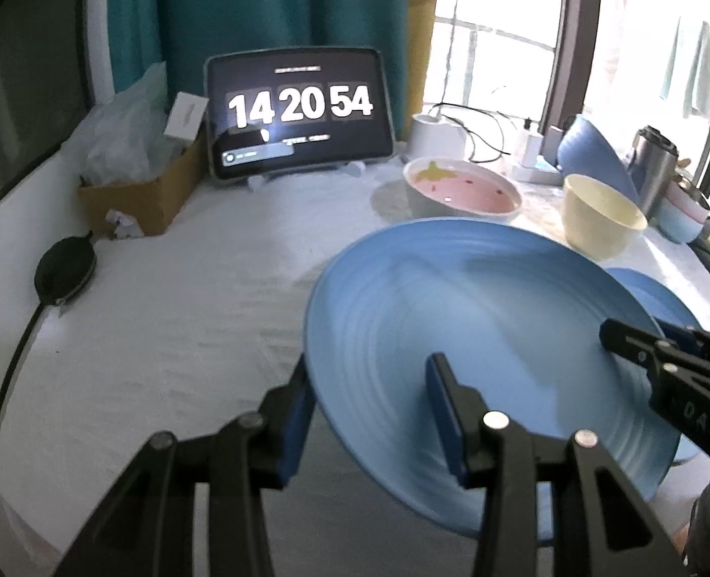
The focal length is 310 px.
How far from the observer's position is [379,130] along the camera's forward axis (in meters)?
0.392

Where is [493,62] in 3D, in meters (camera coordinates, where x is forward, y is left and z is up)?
(1.493, -0.900, 1.499)

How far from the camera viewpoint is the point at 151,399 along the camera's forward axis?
165 mm

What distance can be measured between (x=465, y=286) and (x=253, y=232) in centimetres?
21.4

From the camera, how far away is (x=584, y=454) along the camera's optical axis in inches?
2.14

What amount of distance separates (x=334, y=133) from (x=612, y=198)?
389 millimetres

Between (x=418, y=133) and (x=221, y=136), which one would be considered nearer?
(x=221, y=136)

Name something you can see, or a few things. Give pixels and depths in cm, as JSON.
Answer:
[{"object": "white cloth", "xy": [180, 302], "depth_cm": 22.5}]

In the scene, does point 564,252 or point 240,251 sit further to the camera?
point 240,251

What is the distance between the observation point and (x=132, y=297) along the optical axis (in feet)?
0.737

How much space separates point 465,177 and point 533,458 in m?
0.316

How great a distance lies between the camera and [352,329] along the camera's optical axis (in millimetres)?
128

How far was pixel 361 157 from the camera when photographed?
39.5 centimetres

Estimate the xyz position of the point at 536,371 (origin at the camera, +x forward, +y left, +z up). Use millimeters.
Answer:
(127, -87, -41)

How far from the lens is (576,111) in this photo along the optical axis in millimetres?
460

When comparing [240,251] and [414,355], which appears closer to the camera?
[414,355]

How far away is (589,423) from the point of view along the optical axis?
0.342ft

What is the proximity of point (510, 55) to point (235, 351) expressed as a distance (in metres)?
2.311
